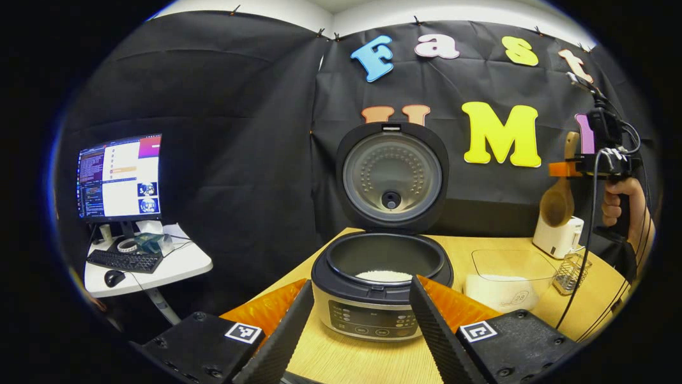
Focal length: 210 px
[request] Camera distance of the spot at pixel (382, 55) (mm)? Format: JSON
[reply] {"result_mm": 789}
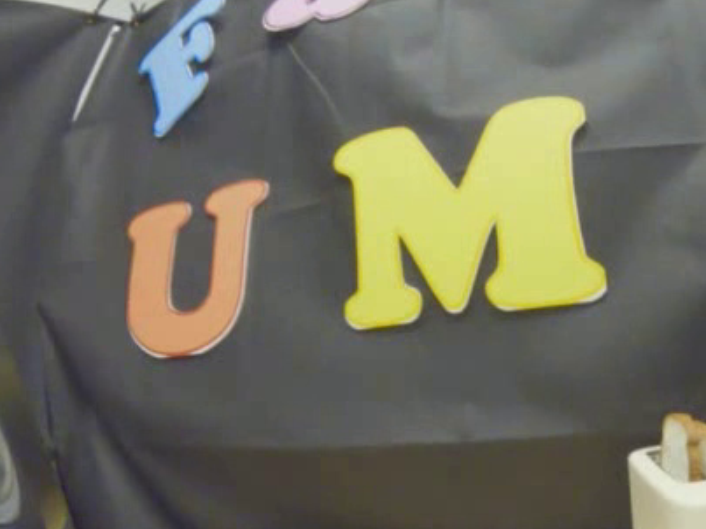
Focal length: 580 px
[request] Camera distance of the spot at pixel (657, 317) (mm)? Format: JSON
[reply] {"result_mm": 586}
